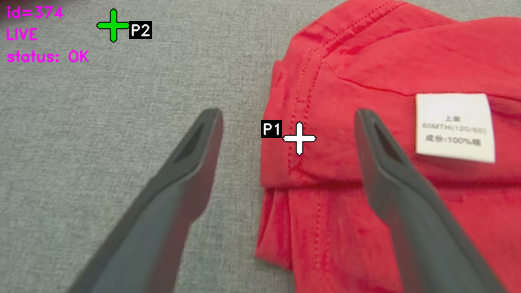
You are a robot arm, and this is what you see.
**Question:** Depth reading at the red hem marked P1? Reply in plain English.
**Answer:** Estimated at 12 cm.

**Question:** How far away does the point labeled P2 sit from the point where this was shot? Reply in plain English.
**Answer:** Somewhere near 19 cm.

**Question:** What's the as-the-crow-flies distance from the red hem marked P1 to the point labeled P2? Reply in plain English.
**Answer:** Roughly 14 cm in a straight line.

